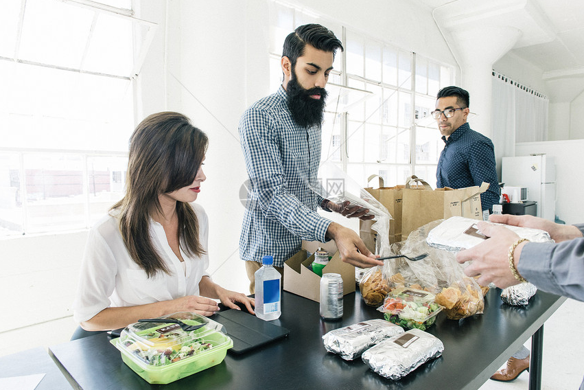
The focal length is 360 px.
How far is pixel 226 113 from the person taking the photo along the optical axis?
2497 millimetres

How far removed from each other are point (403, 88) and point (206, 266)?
4.12 meters

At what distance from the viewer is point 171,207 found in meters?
1.27

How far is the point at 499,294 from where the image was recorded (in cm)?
133

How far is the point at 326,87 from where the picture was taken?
3.21 metres

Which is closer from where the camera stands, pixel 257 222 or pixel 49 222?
pixel 257 222

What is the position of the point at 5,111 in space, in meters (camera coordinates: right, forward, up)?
(-1.61, 2.02, 0.47)

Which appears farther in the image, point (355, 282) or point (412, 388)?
point (355, 282)

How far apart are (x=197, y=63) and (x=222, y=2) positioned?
1.41 ft

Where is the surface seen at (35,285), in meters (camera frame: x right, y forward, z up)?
(-1.44, 2.02, -0.51)

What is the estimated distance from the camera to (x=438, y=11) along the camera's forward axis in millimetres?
4783

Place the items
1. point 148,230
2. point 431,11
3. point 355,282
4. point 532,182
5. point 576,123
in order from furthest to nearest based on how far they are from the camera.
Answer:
1. point 576,123
2. point 532,182
3. point 431,11
4. point 355,282
5. point 148,230

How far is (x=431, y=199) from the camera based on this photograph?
4.73ft

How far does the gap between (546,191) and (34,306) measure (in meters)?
6.83

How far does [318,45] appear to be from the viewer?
1493mm

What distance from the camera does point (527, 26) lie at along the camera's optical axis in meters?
4.94

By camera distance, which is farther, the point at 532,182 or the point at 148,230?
the point at 532,182

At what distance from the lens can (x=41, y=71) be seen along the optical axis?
2.21 meters

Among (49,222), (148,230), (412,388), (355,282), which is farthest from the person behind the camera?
(49,222)

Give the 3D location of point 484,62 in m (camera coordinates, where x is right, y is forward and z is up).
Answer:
(2.89, 5.38, 1.98)

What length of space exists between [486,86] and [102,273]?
19.4 feet

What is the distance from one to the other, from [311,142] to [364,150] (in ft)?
9.04

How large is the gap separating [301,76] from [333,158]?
2412 millimetres
